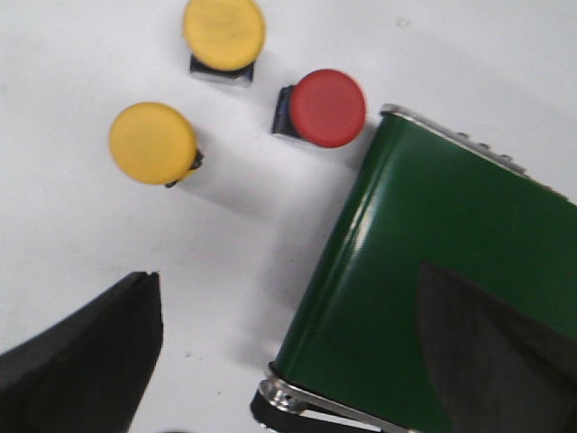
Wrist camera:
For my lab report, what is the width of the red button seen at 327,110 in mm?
Looks like 37 mm.
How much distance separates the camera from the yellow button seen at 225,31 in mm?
Approximately 205 mm.
